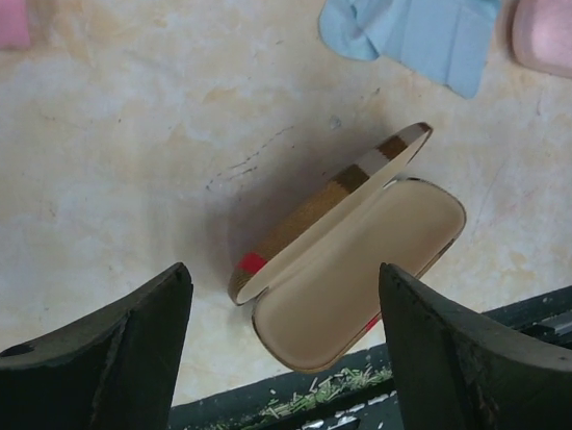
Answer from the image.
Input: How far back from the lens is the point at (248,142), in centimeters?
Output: It's roughly 24.3 cm from the lens.
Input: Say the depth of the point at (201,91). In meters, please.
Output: It's 0.227 m away.
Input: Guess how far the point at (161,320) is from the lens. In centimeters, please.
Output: Somewhere near 11.4 cm.
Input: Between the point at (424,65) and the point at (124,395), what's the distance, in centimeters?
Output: Close to 30.0 cm.
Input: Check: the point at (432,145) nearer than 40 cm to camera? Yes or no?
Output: yes
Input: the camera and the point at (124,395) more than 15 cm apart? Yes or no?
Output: no
